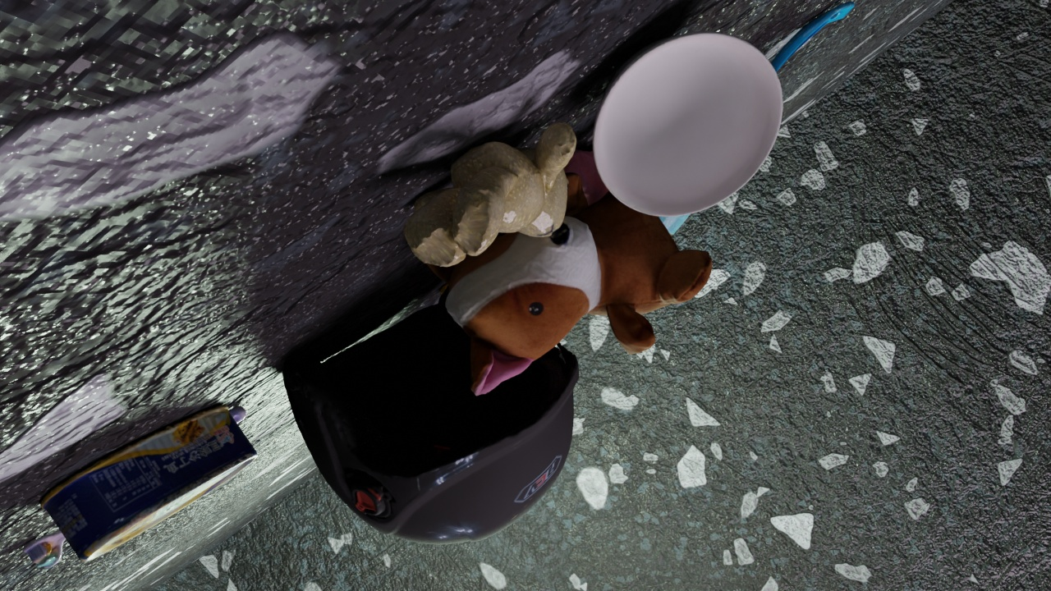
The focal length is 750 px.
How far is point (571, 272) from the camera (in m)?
0.467
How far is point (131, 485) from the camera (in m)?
0.597
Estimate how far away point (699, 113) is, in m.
0.446
